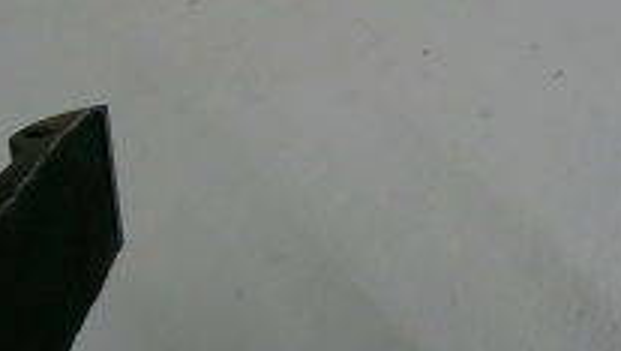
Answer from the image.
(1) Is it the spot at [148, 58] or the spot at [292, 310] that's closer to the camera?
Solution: the spot at [292, 310]
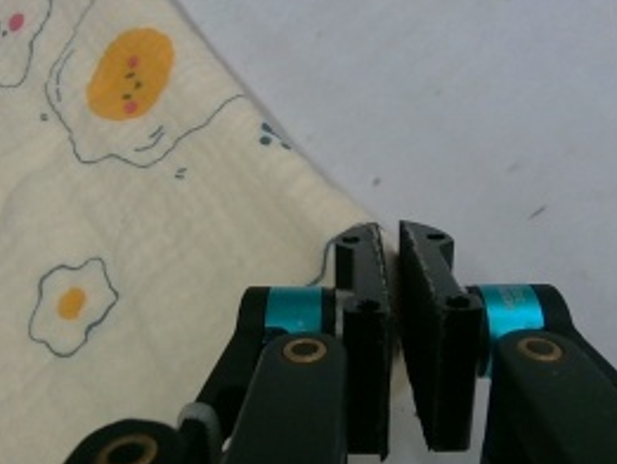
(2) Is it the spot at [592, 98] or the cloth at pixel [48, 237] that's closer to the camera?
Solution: the spot at [592, 98]
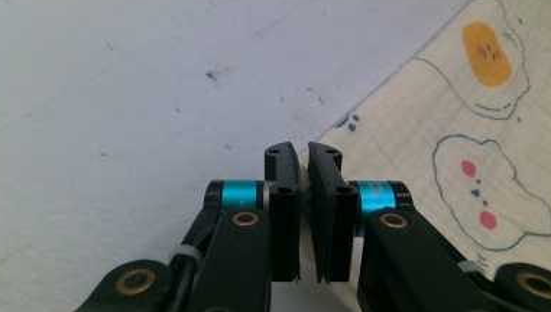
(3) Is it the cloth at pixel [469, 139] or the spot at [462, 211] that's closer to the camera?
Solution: the spot at [462, 211]
